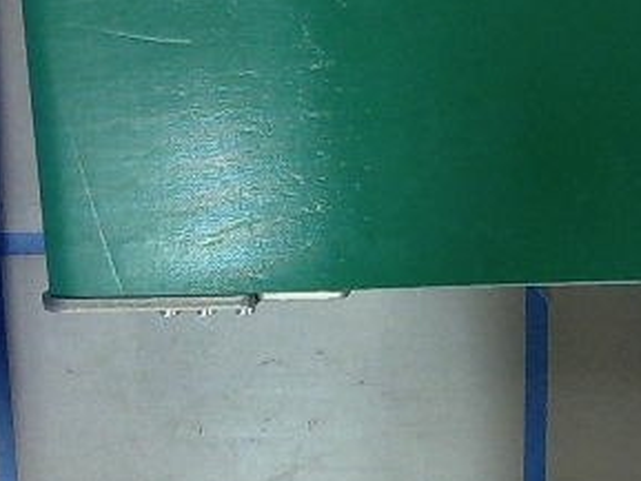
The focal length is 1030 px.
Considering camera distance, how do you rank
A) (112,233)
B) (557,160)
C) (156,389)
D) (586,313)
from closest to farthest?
(557,160) < (112,233) < (586,313) < (156,389)

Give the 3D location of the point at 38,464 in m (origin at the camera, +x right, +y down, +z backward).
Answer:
(-0.123, 0.099, -0.477)

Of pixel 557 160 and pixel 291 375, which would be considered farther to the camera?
pixel 291 375

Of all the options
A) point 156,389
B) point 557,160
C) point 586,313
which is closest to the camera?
point 557,160

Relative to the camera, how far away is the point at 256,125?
1.209 ft

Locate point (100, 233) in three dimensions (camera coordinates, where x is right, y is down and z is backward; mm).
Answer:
(-78, -2, -383)

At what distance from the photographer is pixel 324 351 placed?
450mm

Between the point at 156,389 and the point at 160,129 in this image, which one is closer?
the point at 160,129

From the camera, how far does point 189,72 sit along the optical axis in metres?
0.369

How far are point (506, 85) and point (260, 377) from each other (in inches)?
7.02

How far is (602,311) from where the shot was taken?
1.407ft

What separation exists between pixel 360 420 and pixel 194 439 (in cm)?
7.4

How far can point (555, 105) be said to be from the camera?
351 millimetres

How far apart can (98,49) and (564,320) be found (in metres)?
0.216

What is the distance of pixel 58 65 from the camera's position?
37.5cm

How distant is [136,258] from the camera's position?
0.383 meters

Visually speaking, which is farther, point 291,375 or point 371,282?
point 291,375

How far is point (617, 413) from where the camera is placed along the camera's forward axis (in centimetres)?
43.6

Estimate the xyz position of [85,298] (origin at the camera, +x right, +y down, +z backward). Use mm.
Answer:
(-84, 21, -387)

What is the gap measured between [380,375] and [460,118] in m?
0.138

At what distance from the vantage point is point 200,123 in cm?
37.1

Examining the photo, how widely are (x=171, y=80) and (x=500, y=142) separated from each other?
4.62 inches

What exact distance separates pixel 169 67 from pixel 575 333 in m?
0.201
